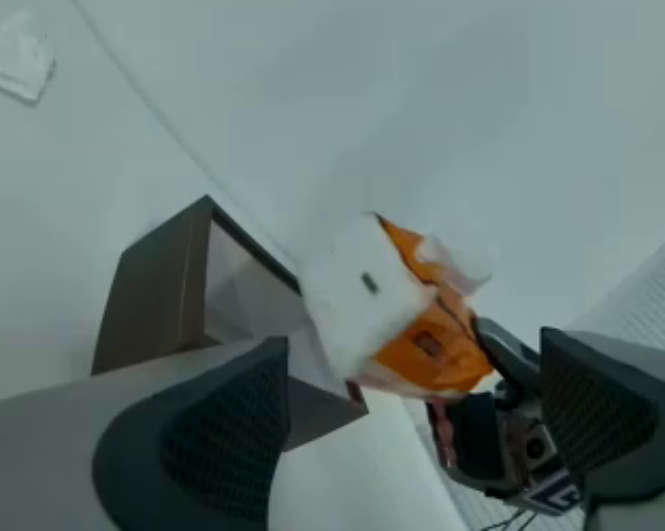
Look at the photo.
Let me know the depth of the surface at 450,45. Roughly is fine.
41 centimetres from the camera.
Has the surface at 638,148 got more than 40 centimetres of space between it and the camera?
yes
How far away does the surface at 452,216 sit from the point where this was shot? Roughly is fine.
Somewhere near 68 centimetres.
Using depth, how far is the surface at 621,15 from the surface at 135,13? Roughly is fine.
About 93 centimetres.
